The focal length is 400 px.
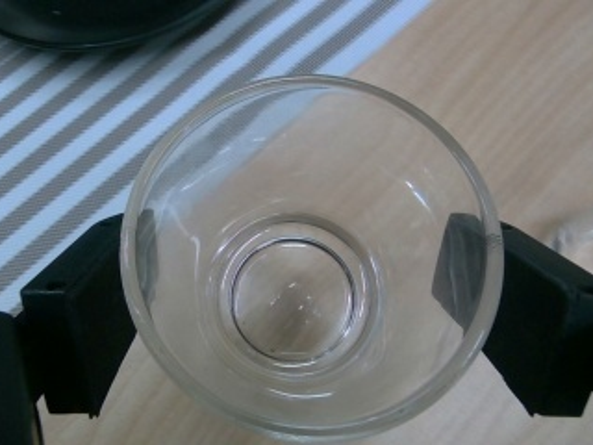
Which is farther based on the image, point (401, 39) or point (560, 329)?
point (401, 39)

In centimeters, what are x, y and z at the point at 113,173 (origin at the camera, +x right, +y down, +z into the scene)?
(-10.0, -2.7, 21.2)

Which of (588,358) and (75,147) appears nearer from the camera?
(588,358)

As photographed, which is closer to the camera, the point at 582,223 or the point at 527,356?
the point at 527,356

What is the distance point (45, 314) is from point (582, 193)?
0.24 m

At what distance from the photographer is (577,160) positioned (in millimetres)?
217

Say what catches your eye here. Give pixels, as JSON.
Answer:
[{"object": "clear glass", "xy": [310, 254]}]

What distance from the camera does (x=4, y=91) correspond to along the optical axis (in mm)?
228

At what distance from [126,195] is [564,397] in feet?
0.64

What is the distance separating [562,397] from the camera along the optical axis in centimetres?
7.7

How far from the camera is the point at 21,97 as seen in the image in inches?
8.92

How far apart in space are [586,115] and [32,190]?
11.82 inches

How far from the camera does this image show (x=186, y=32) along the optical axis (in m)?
0.24

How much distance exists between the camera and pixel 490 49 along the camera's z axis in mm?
237

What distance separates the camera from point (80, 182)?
210 millimetres

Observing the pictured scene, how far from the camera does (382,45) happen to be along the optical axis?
0.24m

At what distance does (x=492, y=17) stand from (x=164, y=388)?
0.27m

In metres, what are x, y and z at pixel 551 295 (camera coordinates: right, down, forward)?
(0.045, 0.013, 0.075)
